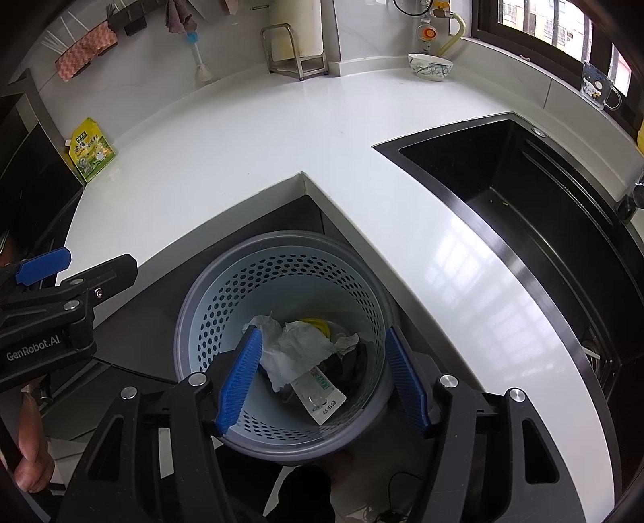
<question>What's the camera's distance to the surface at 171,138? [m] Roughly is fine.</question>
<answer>0.40</answer>
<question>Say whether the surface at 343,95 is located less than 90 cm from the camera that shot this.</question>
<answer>yes</answer>
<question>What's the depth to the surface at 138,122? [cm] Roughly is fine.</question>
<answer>46</answer>
